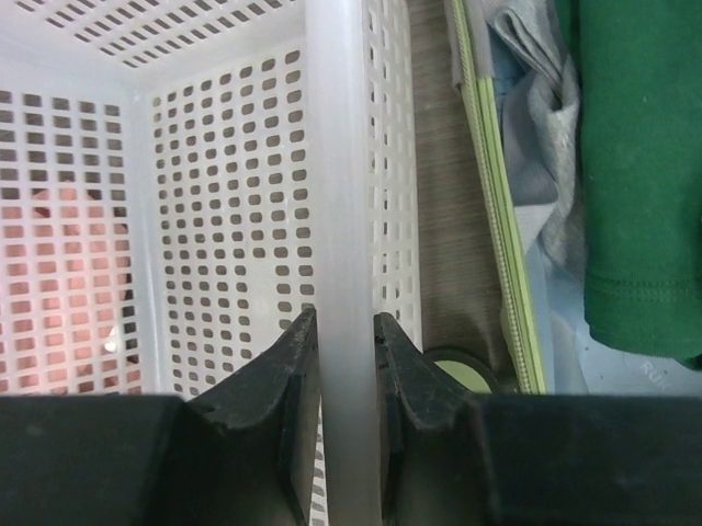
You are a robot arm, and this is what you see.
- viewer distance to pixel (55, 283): 24 centimetres
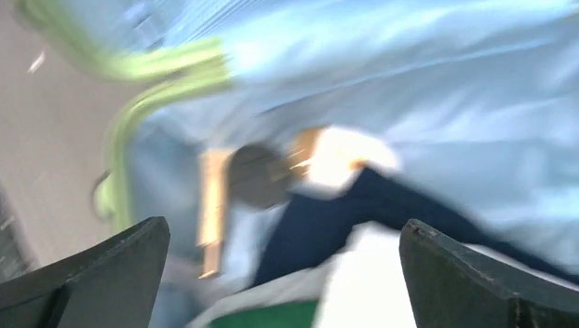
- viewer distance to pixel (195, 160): 39 centimetres
